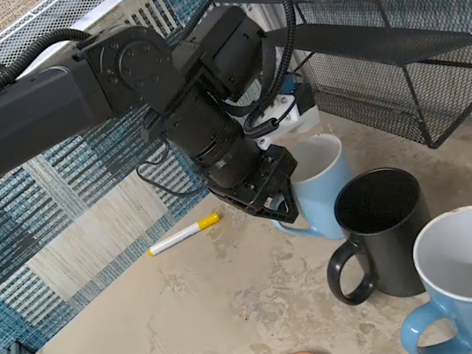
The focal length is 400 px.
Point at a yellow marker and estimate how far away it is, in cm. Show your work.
Location: (186, 234)
Opposite edges: (148, 253), (219, 215)
Size in pixels = sqrt((219 - 148)^2 + (253 - 215)^2) = 81 px
True size ≈ 13.8 cm
Depth = focal length * true size / size in pixels = 400 * 13.8 / 81 = 68.1 cm
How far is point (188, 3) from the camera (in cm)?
70.0
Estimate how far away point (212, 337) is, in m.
0.503
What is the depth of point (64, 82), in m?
0.302
